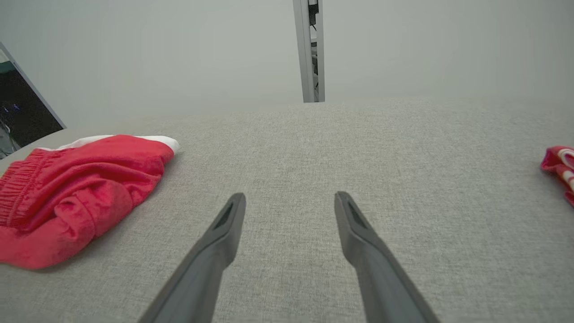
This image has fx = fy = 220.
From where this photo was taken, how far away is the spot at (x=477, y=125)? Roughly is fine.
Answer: About 254 mm.
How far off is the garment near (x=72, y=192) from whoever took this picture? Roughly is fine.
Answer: Around 176 mm.
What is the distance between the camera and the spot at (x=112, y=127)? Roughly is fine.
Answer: 421 mm or so.
